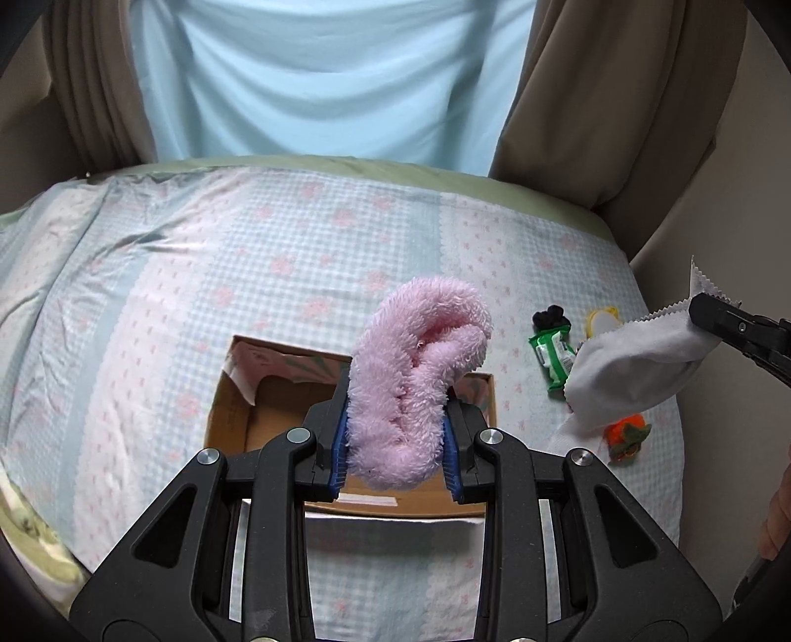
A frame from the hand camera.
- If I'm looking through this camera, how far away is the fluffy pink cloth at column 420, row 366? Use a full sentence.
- The fluffy pink cloth at column 420, row 366 has a depth from the camera of 9.4 cm.
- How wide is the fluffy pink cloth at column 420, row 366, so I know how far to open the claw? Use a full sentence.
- The width across the fluffy pink cloth at column 420, row 366 works out to 3.1 cm.
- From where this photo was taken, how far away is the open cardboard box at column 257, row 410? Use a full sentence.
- Measured from the camera, the open cardboard box at column 257, row 410 is 36.9 cm away.
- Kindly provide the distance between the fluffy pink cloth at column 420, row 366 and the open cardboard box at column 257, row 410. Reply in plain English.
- Straight-line distance, the fluffy pink cloth at column 420, row 366 to the open cardboard box at column 257, row 410: 36.3 cm.
